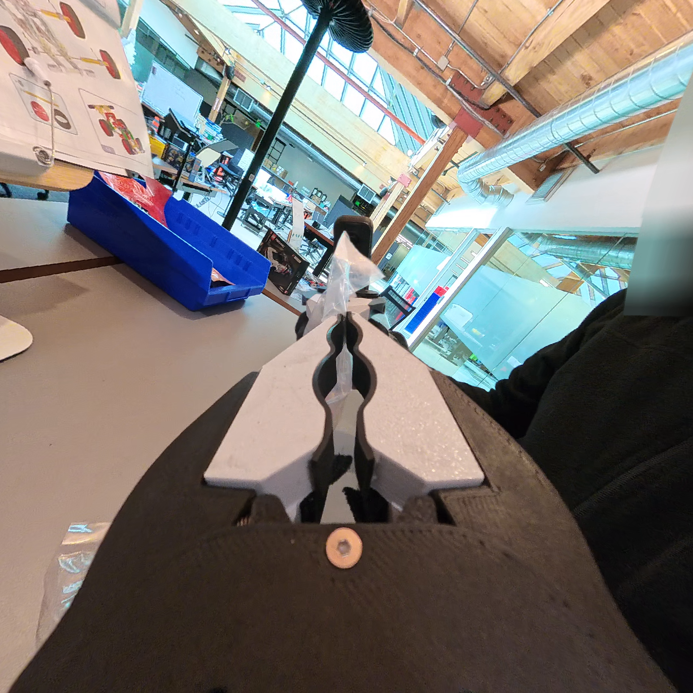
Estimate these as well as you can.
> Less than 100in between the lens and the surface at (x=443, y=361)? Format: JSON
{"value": false}
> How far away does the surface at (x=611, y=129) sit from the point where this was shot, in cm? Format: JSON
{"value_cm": 283.4}
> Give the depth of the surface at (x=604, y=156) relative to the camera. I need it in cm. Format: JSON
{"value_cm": 291.3}
